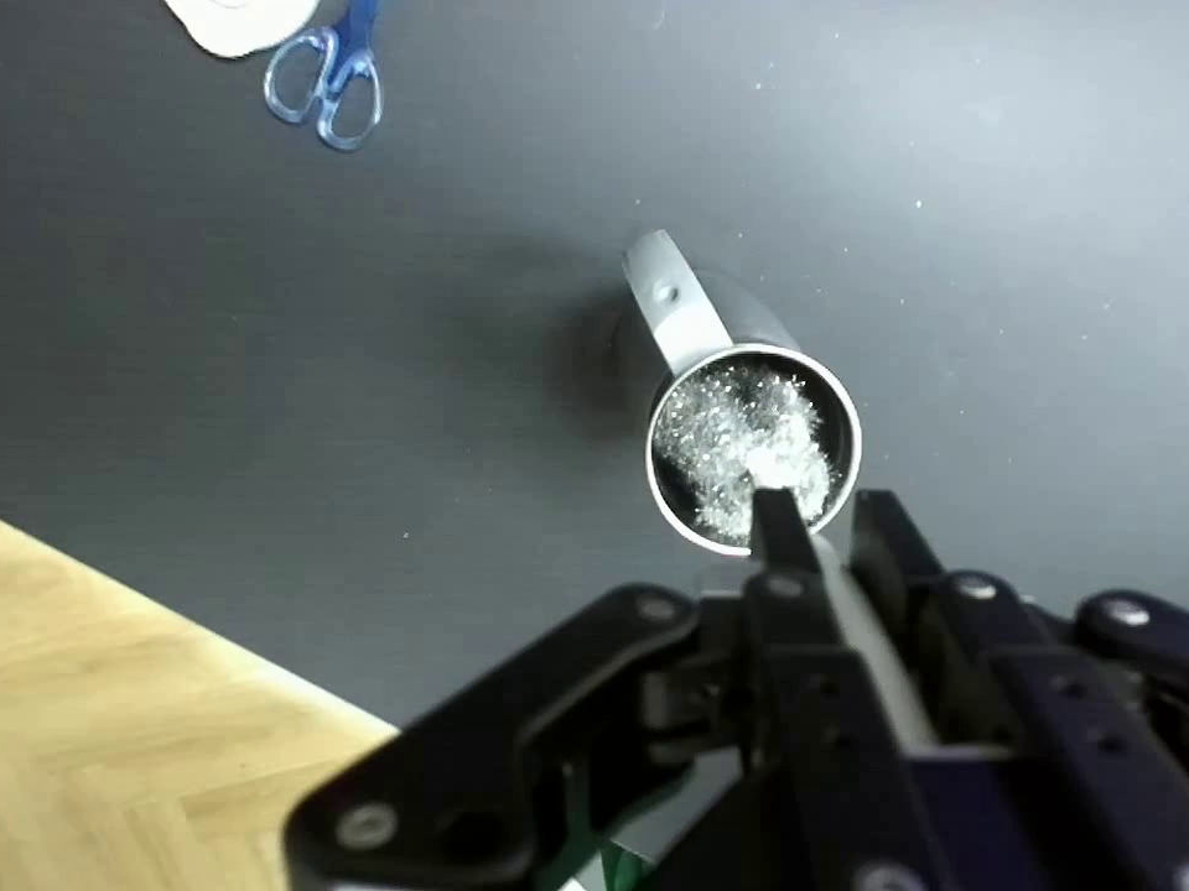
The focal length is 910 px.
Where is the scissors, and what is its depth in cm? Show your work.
Location: (339, 41)
Edge pixels: (265, 75), (378, 75)
Size in pixels = 378 - 265 = 113 px
Physical size ≈ 6.2 cm
Distance = focal length × physical size / size in pixels = 910 × 6.2 / 113 = 49.9 cm
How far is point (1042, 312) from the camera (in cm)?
58.8
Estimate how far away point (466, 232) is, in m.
0.55
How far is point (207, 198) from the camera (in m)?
0.53
